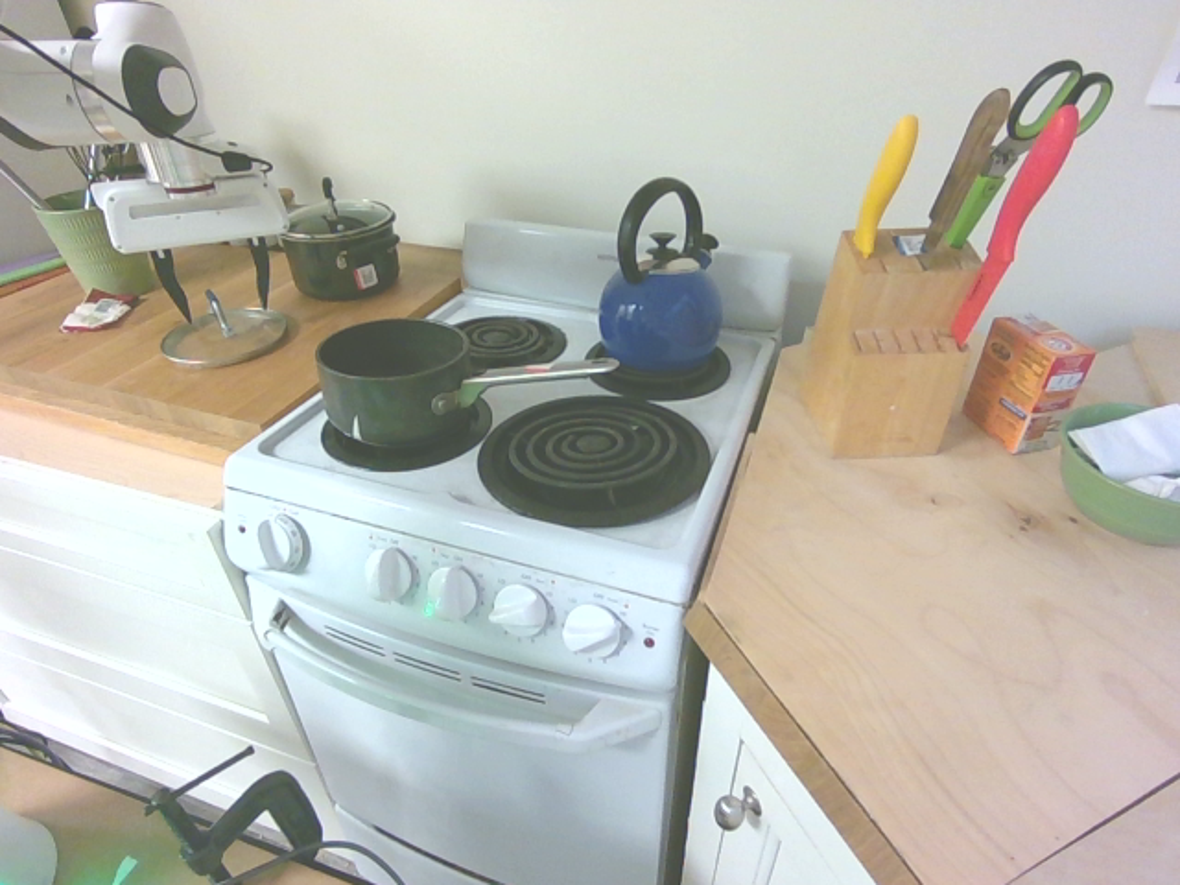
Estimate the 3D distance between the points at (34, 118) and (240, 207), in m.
0.213
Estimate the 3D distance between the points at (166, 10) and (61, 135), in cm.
17.8
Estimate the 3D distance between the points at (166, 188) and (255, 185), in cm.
9.5
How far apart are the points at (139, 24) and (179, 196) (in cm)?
17.5
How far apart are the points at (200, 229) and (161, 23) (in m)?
0.217
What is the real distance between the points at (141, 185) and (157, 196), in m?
0.019
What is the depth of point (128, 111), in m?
0.695
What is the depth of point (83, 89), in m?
0.682
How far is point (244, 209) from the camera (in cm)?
87.4
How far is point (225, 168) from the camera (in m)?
0.833
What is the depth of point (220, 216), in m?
0.868
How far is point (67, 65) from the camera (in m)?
0.679
